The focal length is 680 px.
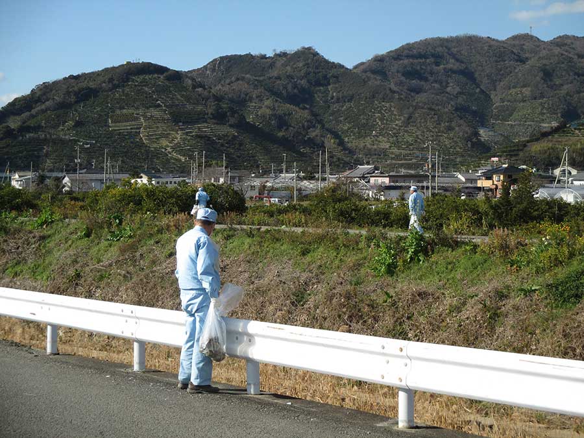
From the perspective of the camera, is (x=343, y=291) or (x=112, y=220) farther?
(x=112, y=220)

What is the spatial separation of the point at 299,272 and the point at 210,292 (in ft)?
31.8

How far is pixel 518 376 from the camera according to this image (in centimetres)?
540

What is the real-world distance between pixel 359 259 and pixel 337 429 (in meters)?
10.9

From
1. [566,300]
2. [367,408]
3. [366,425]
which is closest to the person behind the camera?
[366,425]

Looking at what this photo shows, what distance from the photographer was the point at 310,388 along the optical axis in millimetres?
7926

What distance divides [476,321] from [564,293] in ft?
5.51

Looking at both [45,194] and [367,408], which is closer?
[367,408]

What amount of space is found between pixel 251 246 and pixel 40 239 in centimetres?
821

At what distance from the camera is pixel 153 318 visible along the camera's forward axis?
7797 millimetres

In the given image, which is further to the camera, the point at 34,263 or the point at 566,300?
the point at 34,263

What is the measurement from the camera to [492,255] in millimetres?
15219

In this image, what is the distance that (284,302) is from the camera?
15250 millimetres

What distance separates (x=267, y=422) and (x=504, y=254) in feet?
33.5

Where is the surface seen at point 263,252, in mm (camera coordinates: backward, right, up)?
(-18344, -774, -888)

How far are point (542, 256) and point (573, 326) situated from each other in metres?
2.83

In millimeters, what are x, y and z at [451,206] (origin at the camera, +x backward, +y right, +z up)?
(-24266, 5674, 460)

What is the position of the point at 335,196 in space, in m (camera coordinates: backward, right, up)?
(-26.58, 1.70, 0.88)

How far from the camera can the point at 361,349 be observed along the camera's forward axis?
6.26 m

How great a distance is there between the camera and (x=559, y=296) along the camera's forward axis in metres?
12.7

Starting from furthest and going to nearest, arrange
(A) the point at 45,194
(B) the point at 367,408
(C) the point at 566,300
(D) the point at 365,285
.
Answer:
(A) the point at 45,194 > (D) the point at 365,285 > (C) the point at 566,300 > (B) the point at 367,408

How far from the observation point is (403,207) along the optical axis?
24.5 m

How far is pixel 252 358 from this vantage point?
694 centimetres
